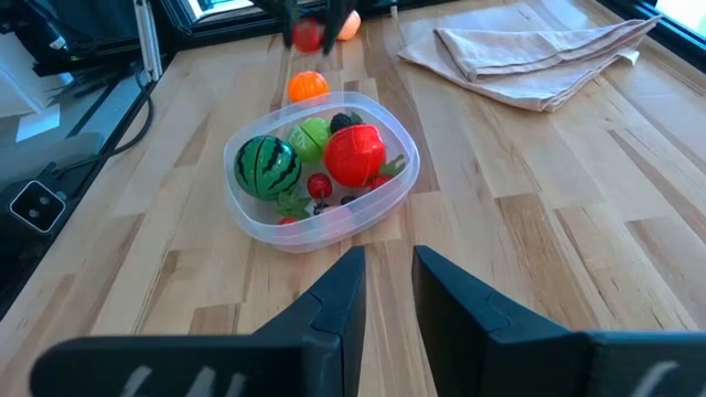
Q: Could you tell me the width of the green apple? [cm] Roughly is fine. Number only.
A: 4
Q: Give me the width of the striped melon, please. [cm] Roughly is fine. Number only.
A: 5
